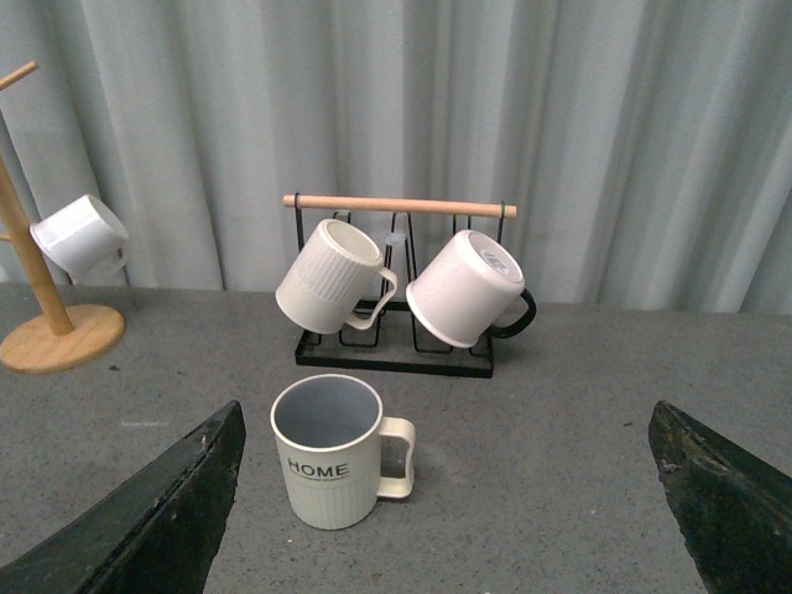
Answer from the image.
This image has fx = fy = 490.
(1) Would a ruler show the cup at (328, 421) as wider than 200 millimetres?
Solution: No.
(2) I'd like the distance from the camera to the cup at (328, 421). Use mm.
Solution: 429
